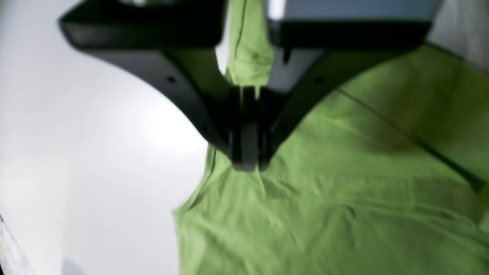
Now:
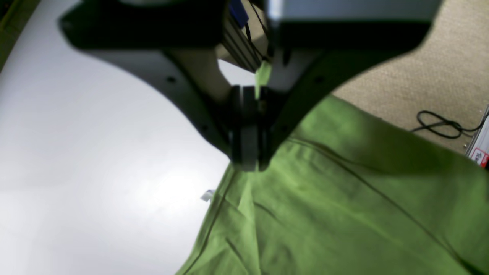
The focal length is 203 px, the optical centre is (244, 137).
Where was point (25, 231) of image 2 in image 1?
[63, 140]
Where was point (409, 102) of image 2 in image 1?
out of view
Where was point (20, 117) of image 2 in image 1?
[13, 47]
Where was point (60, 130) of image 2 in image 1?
[56, 35]
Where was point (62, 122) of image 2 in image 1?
[54, 26]
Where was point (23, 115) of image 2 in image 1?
[16, 43]
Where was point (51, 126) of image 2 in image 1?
[46, 36]
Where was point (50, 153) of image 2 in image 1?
[56, 61]
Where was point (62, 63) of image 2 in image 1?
out of view
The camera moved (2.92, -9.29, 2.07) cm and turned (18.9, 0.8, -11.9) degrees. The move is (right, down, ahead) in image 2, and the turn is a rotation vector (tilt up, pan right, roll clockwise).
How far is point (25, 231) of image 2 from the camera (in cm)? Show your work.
In image 1: (63, 140)
Lens distortion: small
Corrected for the turn = (63, 140) rotated by (-18.9, -0.8, 11.9) degrees = (49, 169)
Parallax in y = 169 − 231 = -62 px
Pixels from centre = 169 − 137 = 32 px
Depth = (focal length × move down − pixels from centre × move ahead) ÷ parallax = (203 × (-9.29) − 32 × 2.07) ÷ (-62) = (-1885.87 − 66.24) ÷ (-62) = -1952.11 ÷ (-62) = 31.5 cm
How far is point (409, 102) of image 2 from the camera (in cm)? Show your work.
In image 1: out of view, so can't triangulate
Depth by eye ≈ 77.5 cm
